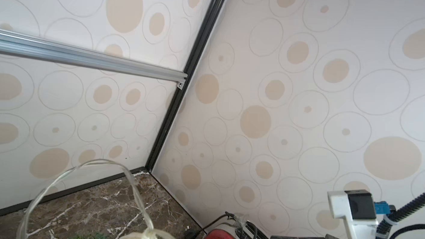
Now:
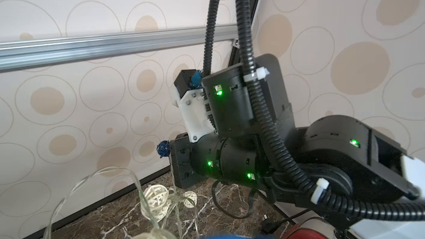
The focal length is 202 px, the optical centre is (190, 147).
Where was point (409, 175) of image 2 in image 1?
moved
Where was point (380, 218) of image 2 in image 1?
moved
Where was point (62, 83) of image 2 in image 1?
[24, 75]
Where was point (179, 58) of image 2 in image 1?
[134, 83]
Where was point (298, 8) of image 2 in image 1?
[223, 74]
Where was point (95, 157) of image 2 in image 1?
[32, 153]
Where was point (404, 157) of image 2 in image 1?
moved
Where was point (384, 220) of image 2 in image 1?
moved
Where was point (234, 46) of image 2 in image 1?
[177, 87]
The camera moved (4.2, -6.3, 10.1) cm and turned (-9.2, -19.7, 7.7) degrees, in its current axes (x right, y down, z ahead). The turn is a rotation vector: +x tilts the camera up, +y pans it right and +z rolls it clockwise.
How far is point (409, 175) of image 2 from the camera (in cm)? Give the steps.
Match in image 1: it moved, so can't triangulate
Estimated depth ≈ 14.7 cm
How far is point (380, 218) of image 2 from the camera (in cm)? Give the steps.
Match in image 1: it moved, so can't triangulate
Estimated depth ≈ 13.3 cm
